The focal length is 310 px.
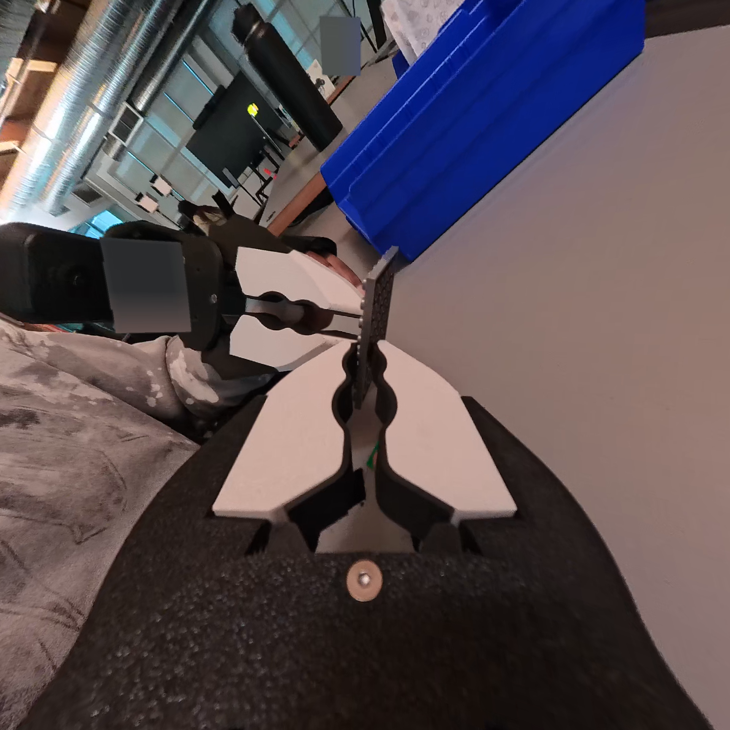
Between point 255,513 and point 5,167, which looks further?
point 5,167

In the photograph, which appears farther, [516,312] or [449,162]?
[449,162]

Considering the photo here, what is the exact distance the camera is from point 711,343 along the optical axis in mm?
132

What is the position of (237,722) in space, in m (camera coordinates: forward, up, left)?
(0.037, -0.043, 0.015)

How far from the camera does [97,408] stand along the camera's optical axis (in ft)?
0.96

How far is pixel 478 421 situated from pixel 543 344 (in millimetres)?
126

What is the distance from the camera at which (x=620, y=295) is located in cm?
16.9

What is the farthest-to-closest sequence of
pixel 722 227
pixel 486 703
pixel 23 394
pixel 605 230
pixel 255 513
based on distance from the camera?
pixel 23 394 > pixel 605 230 > pixel 722 227 > pixel 255 513 > pixel 486 703

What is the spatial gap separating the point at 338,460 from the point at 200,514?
1.20 inches

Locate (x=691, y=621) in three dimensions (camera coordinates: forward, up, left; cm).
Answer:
(9.8, -8.2, -10.5)

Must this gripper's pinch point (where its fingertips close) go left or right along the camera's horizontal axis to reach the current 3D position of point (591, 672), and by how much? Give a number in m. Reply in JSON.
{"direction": "right", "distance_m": 0.030}

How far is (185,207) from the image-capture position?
352.4 centimetres

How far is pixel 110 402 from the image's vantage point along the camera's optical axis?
31.0 cm

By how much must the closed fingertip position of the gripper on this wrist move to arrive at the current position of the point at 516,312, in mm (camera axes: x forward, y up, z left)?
(64, 27, -103)

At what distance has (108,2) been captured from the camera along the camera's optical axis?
337.7cm

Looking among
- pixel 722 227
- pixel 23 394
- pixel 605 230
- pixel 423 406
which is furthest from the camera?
pixel 23 394

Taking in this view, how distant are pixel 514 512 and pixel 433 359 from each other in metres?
0.18

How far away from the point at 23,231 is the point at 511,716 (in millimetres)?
214

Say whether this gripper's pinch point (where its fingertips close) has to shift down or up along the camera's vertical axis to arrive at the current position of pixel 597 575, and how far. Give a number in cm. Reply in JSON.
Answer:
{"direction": "down", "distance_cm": 4.5}

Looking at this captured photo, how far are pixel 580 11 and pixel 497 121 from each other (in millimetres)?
84

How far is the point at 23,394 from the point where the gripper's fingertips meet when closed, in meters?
0.30

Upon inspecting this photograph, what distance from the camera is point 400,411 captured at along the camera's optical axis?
89 mm

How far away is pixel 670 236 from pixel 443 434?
7.55 inches

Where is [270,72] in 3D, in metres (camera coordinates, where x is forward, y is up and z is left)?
(0.699, 0.669, 0.217)

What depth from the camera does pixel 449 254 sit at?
29.4 centimetres

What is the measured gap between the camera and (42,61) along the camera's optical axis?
3452mm

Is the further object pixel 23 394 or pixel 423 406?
pixel 23 394
